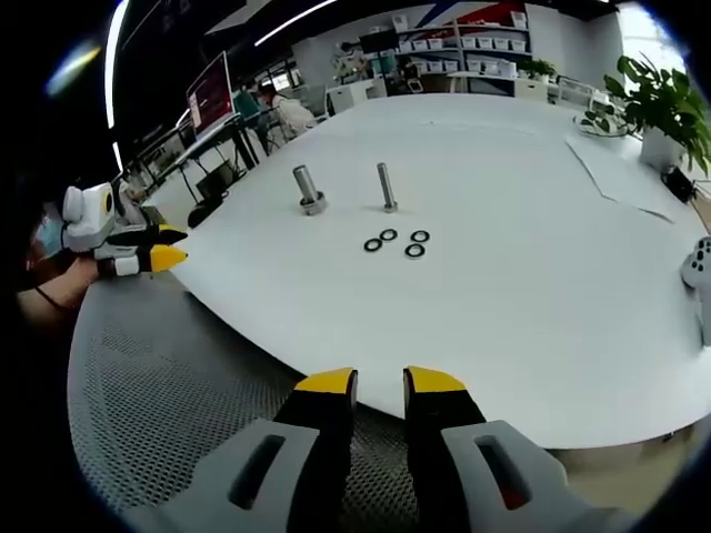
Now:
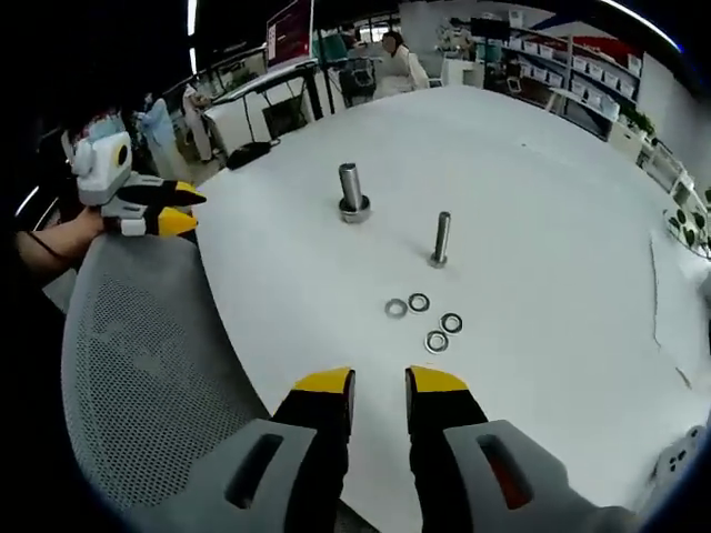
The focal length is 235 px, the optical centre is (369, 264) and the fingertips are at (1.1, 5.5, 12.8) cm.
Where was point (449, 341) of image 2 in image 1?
[424, 247]
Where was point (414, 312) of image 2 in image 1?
[388, 241]
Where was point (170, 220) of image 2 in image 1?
[162, 254]
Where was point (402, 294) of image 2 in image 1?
[374, 235]
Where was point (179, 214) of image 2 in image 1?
[169, 248]
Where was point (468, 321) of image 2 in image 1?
[432, 231]
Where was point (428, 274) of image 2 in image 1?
[387, 217]
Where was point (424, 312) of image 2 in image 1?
[395, 238]
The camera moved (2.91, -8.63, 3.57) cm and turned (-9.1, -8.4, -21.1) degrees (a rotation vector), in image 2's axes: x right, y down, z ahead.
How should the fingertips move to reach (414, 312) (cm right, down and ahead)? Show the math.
Match in image 1: (388, 241)
Lens distortion: small
Corrected for the turn = (388, 241) rotated by (9.1, 8.4, 21.1) degrees = (438, 218)
Shift in y = 218 - 312 = -94 px
Pixels from centre = 218 - 264 = -46 px
Depth = (focal length * move down - pixels from centre * move ahead) / shift = (235 * (-8.63) - (-46) * 3.57) / (-94) = (-2028.05 - (-164.22)) / (-94) = -1863.83 / (-94) = 19.8 cm
Right of the camera: about 4.0 cm
Down from the camera: about 4.2 cm
From the fingertips = (right, down, depth) - fingertips = (4.0, 4.2, 19.8) - (1.1, 5.5, 12.8) = (2.9, -1.3, 7.0) cm
Is that point where the fingertips would close? no
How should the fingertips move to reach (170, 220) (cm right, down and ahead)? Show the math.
Match in image 1: (162, 254)
Lens distortion: too large to triangulate
Estimated depth: about 18.1 cm
Right of the camera: about -21.5 cm
Down from the camera: about -4.8 cm
From the fingertips = (right, down, depth) - fingertips = (-21.5, -4.8, 18.1) - (1.1, 5.5, 12.8) = (-22.6, -10.3, 5.3) cm
Is that point where the fingertips would close? no
